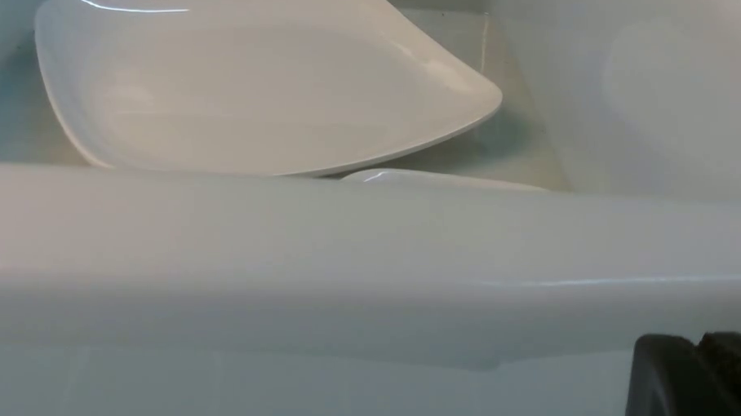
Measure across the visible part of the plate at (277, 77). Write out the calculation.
Actual span: about 25.1 cm
Opposite edges: (50, 97), (462, 62)
Apparent span = sqrt((462 - 50)^2 + (97 - 62)^2) = 413 px
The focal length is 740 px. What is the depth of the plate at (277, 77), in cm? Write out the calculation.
Depth = focal length * actual span / apparent span = 740 * 25.1 / 413 = 45.0 cm
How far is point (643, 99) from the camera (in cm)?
32.8
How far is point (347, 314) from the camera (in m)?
0.12
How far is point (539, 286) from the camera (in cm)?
12.5
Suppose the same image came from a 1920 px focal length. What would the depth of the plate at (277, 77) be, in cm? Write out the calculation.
Depth = focal length * actual span / apparent span = 1920 * 25.1 / 413 = 116.7 cm
